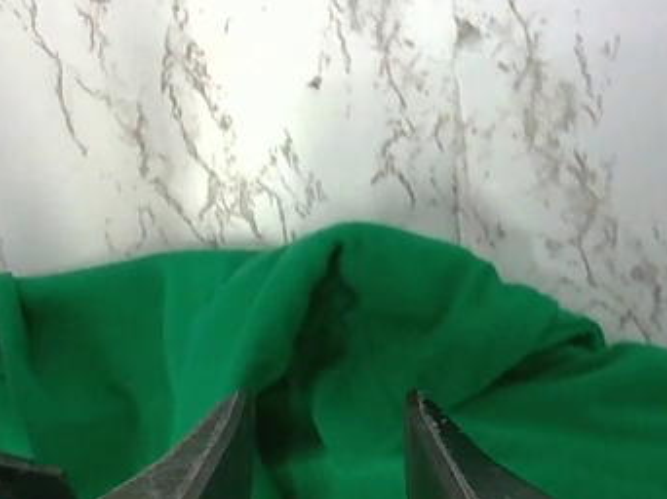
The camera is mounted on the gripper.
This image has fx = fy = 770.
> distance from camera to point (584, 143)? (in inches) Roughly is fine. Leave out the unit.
6
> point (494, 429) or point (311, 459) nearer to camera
point (494, 429)
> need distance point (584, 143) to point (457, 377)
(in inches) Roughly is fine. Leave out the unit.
2
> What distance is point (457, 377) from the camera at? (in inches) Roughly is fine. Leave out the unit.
6
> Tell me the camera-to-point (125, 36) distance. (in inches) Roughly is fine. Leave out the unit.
8
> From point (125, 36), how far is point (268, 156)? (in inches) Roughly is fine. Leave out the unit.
2
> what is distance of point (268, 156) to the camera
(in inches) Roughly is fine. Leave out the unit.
7
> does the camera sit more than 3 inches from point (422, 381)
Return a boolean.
true
